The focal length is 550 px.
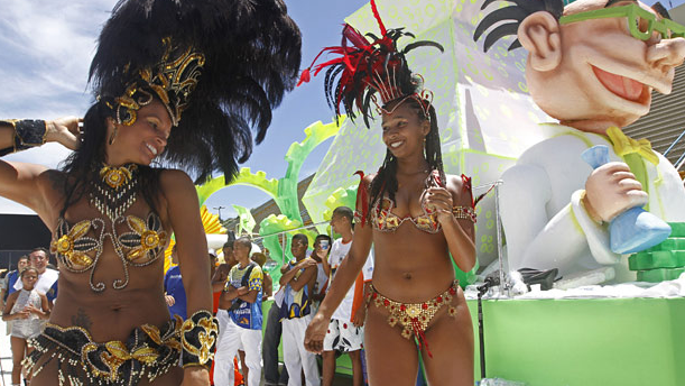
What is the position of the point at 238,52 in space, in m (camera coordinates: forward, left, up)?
(2.03, 0.39, 0.52)

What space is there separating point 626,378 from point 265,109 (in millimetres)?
3191

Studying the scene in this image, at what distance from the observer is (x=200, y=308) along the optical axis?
1679 millimetres

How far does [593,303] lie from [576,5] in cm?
330

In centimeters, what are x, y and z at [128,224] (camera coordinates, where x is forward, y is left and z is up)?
(175, 69, -10)

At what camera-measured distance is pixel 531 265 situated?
5293mm

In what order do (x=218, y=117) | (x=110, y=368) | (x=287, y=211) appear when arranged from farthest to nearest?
1. (x=287, y=211)
2. (x=218, y=117)
3. (x=110, y=368)

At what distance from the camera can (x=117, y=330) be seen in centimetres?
166

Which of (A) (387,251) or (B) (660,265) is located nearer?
(A) (387,251)

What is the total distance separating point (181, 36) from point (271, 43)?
14.0 inches

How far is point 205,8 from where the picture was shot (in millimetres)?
1832

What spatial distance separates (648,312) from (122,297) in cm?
344

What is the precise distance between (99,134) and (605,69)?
5.06 m

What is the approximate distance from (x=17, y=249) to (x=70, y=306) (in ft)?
108

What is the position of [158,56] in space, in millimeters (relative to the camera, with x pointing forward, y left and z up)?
(1846, 622, 461)

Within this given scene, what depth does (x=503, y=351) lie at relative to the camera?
4.54 m

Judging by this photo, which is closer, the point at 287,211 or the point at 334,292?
the point at 334,292

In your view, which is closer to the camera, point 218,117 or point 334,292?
point 218,117

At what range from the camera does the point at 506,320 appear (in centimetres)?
455

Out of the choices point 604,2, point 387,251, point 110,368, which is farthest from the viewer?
point 604,2

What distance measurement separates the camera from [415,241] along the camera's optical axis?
2.53m

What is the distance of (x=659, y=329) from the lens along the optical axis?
3646 mm

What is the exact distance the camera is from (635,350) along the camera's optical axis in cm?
375
